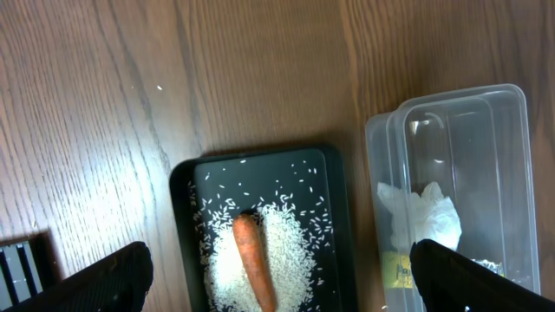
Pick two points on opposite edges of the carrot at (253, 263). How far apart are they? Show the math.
Real size ≈ 2.4 cm
Edge pixels: (244, 266), (264, 261)
Size in the image = √((264 − 244)² + (266 − 261)²) = 21 px
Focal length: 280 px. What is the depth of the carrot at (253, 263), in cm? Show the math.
Distance = focal length × real size ÷ size in the image = 280 × 2.4 ÷ 21 = 32.0 cm
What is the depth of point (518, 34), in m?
0.37
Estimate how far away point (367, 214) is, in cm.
36.2
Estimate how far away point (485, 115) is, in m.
0.31
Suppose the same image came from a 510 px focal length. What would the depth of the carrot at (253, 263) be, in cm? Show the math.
Distance = focal length × real size ÷ size in the image = 510 × 2.4 ÷ 21 = 58.3 cm
